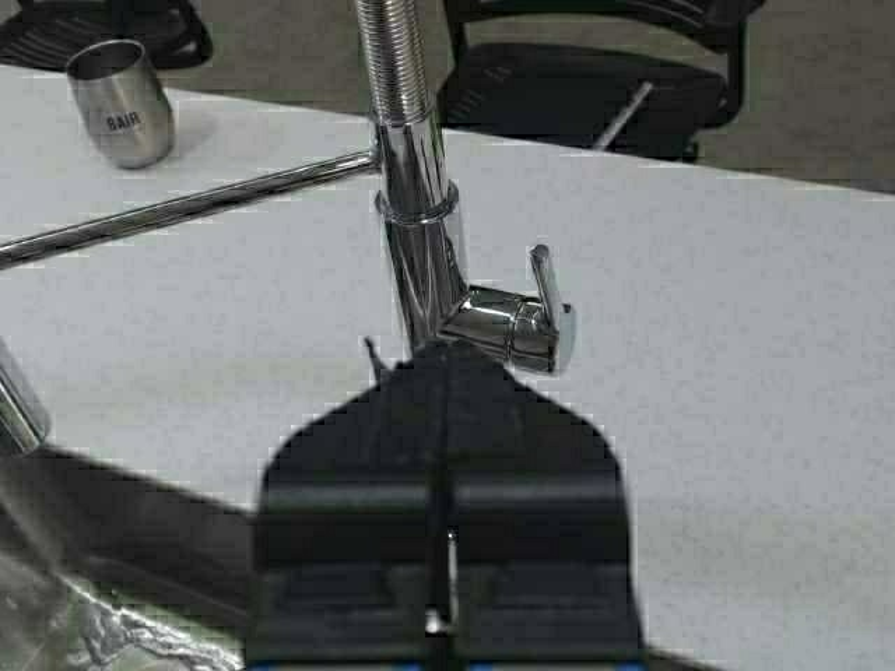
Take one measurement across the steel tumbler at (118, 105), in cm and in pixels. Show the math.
True span ≈ 8.2 cm
Edges: (83, 121), (161, 87)
Span in pixels = √((161 - 83)² + (121 - 87)²) = 85 px
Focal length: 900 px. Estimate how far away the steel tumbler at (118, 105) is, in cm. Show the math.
Distance from the camera = focal length · true span / span in pixels = 900 · 8.2 / 85 = 86.8 cm
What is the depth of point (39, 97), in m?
1.073
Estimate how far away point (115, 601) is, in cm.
74.2
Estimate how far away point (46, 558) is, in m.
0.727
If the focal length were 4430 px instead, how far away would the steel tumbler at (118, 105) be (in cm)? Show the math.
Distance from the camera = focal length · true span / span in pixels = 4430 · 8.2 / 85 = 427.4 cm
